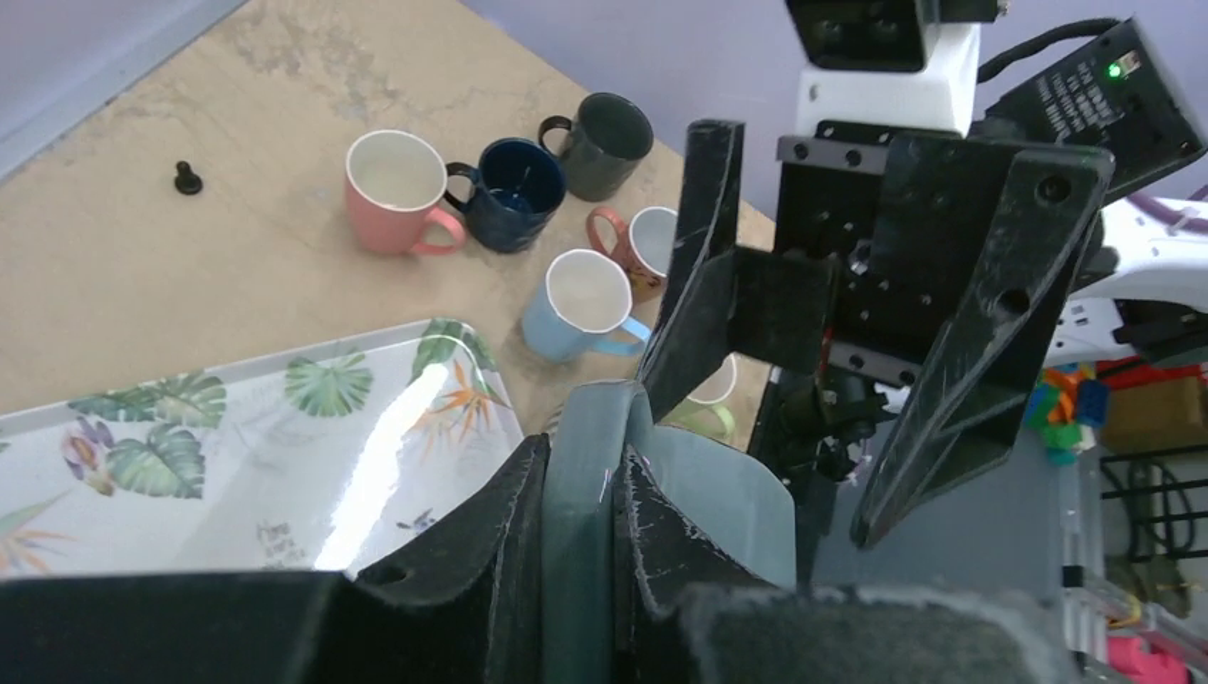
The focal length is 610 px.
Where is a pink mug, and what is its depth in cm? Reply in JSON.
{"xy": [396, 178], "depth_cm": 56.0}
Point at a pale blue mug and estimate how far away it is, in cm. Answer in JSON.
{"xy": [580, 307], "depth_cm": 57.6}
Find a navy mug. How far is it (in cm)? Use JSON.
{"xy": [517, 181], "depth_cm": 65.5}
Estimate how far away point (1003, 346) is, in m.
0.177
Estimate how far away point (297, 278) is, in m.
0.552
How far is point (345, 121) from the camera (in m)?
0.628
